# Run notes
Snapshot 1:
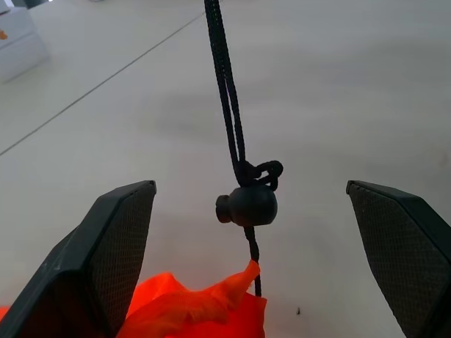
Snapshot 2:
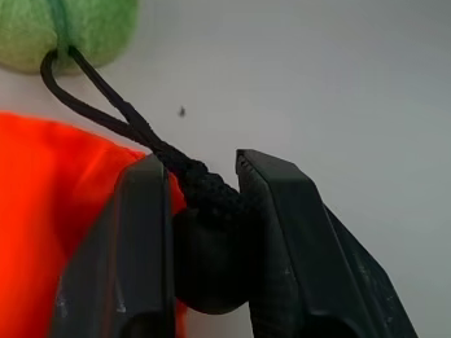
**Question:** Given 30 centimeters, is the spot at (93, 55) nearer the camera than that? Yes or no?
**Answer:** yes

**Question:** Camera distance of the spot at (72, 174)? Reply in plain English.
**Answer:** Looks like 10.2 centimeters.

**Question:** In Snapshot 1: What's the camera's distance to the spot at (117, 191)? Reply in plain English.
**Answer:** The spot at (117, 191) sits about 8.4 centimeters away.

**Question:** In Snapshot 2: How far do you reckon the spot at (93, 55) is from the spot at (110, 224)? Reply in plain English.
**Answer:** roughly 7.5 centimeters

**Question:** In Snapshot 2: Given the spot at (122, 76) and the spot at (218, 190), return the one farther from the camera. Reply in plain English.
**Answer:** The more distant is the spot at (122, 76).

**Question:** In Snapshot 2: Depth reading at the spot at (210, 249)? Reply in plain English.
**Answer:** 8.2 centimeters from the camera.

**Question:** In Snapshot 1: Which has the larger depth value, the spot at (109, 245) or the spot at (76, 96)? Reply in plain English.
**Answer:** It would be the spot at (76, 96).

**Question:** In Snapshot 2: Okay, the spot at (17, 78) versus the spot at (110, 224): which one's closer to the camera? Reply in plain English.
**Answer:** the spot at (110, 224)

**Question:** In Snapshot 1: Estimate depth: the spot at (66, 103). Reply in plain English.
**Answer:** Somewhere near 28.6 centimeters.

